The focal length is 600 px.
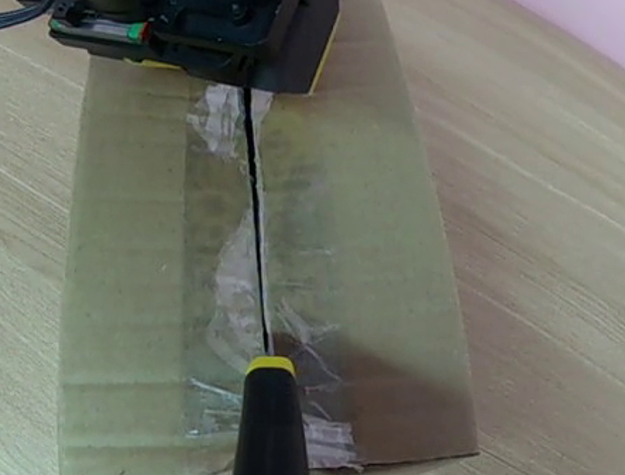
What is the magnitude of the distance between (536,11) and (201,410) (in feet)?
1.786

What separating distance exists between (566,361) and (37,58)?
466mm

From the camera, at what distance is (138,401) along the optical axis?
16.0 cm

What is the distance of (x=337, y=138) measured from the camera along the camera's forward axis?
0.703ft

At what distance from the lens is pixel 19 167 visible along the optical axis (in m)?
0.384

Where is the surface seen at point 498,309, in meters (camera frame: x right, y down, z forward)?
(0.126, 0.047, 0.385)

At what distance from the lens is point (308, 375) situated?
172 millimetres

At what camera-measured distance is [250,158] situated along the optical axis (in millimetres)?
204

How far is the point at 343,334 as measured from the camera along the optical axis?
7.06 inches

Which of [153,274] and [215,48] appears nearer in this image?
[215,48]

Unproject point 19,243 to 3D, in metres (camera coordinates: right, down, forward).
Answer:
(-0.193, 0.003, 0.358)

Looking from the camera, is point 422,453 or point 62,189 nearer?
point 422,453

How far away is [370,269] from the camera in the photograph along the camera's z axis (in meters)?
0.191

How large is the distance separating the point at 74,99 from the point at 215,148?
0.881 ft

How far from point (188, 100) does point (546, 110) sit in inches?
14.57

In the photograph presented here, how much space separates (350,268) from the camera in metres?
0.190

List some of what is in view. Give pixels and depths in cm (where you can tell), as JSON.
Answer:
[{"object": "utility knife", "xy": [268, 450]}, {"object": "thin dark slit", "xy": [257, 210], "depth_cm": 19.4}]

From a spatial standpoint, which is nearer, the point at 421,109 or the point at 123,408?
the point at 123,408
